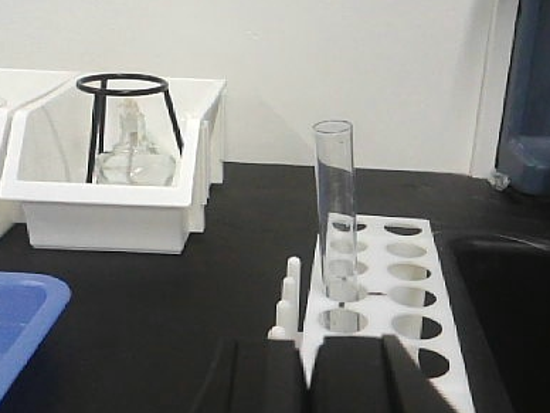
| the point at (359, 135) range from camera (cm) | 83.6 |
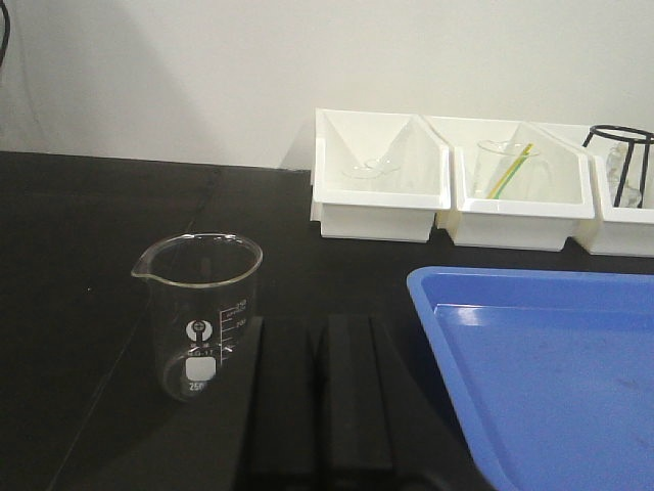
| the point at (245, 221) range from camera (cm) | 63.2 |
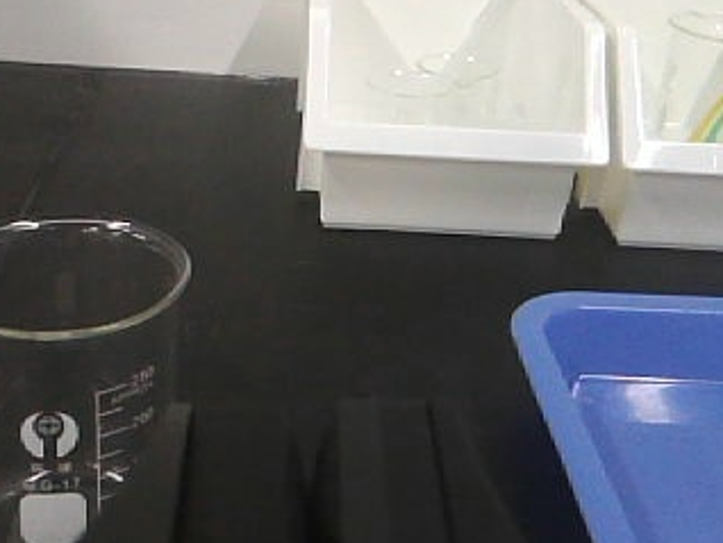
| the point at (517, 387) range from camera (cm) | 47.3 |
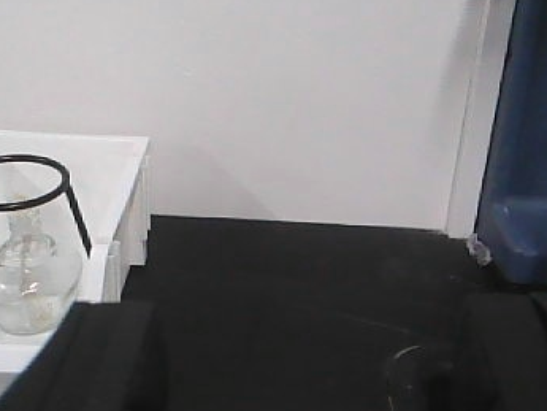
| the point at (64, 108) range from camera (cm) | 74.0 |
